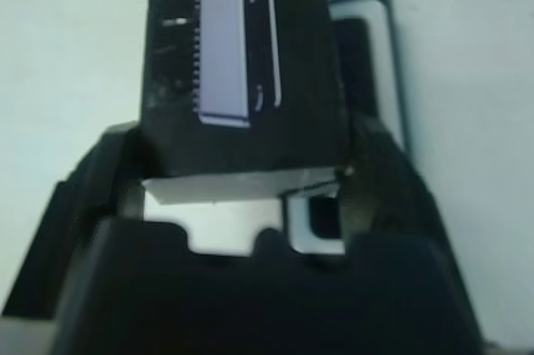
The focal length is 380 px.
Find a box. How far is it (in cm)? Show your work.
Pixel: (243, 121)
Endpoints: (146, 45), (331, 29)
Span in pixels = √((331 − 146)² + (45 − 29)²) = 186 px
True span ≈ 5.5 cm
Depth = focal length × true span ÷ span in pixels = 380 × 5.5 ÷ 186 = 11.2 cm
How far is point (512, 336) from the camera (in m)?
0.136
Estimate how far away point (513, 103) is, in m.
0.155
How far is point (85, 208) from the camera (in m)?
0.073
